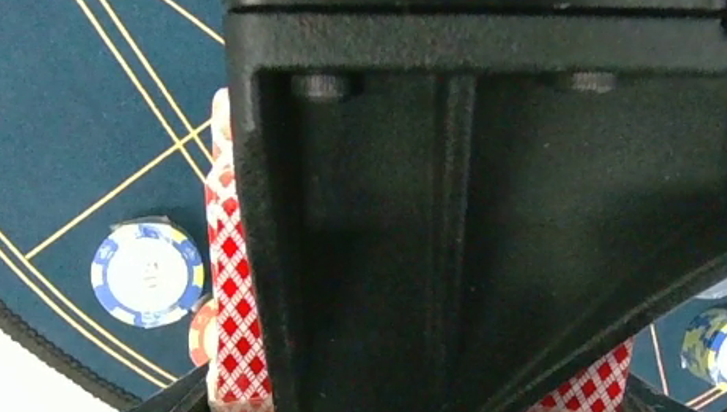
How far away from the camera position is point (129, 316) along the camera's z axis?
0.261 m

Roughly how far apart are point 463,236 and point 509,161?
0.011 metres

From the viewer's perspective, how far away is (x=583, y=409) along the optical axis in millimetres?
101

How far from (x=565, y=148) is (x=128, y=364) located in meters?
0.248

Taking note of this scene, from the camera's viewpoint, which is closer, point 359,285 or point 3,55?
point 359,285

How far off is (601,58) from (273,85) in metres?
0.033

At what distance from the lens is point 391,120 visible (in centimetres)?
8.1

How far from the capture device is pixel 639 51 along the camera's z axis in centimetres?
6.6

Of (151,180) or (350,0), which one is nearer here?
(350,0)

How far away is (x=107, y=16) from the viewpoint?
270 mm

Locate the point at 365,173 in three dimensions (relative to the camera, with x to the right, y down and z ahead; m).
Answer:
(0.000, -0.004, 0.083)

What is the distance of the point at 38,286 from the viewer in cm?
27.5

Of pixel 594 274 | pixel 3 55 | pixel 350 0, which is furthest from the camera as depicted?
pixel 3 55

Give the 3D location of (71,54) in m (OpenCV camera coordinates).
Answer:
(-0.109, -0.056, 0.269)

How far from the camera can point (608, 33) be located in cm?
6.5

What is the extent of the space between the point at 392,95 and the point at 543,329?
0.037m

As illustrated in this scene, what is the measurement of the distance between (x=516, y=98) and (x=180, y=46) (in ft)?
0.726

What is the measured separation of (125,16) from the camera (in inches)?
10.69

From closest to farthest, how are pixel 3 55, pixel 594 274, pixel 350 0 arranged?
pixel 350 0
pixel 594 274
pixel 3 55

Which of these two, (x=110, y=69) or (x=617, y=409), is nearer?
(x=617, y=409)

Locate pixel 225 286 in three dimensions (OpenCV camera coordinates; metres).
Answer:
(-0.020, 0.012, 0.099)

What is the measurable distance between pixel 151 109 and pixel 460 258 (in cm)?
22.0

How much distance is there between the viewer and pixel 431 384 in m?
0.093
